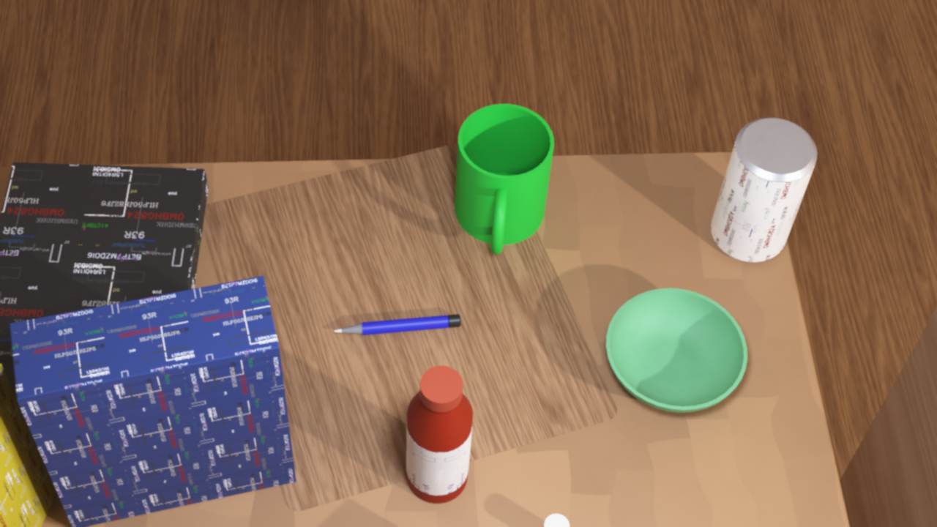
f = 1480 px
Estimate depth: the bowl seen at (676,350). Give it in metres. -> Approx. 1.22 m
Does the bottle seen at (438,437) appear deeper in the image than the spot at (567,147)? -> No
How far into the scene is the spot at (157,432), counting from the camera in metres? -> Approx. 1.02 m
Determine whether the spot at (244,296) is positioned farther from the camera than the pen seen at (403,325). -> No
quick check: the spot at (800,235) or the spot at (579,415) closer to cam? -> The spot at (579,415)
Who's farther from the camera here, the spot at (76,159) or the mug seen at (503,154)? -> The spot at (76,159)
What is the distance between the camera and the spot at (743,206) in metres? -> Approx. 1.22 m
